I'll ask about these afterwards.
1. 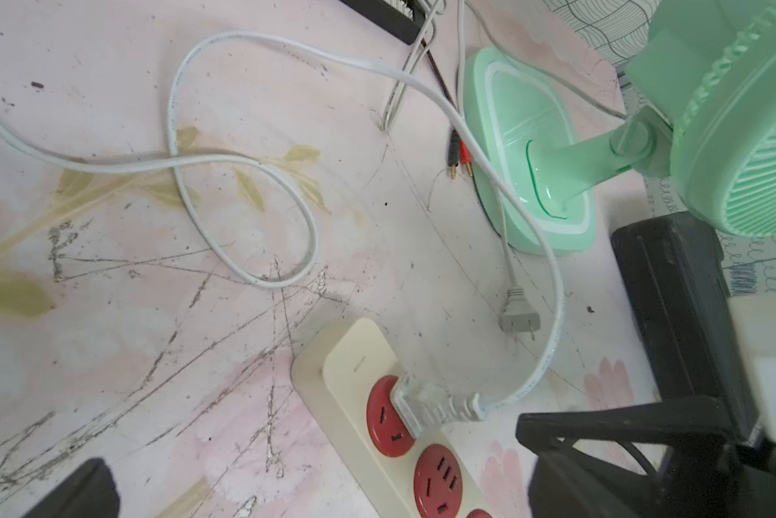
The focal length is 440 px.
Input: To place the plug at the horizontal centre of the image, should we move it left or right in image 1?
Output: left
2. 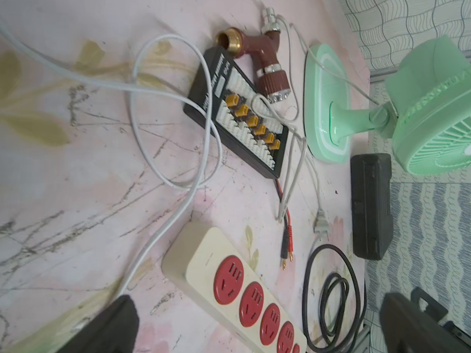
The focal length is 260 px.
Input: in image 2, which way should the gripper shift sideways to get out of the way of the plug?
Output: left
